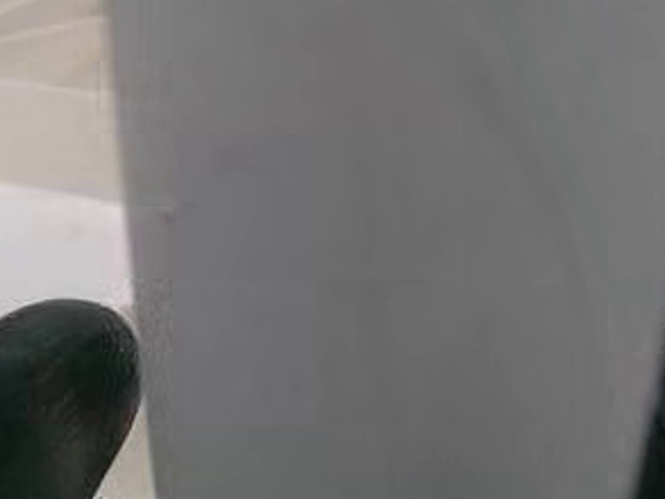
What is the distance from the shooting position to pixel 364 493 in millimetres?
61

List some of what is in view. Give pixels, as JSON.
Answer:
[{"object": "leg", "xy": [430, 196]}]

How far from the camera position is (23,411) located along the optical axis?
0.07 metres

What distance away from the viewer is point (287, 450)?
0.06 metres

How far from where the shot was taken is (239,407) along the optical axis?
0.06 m

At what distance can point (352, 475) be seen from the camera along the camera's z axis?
0.06 m

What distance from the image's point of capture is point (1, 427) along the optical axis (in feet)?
0.23

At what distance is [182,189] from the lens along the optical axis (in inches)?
2.34

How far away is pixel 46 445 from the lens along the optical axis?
2.94 inches
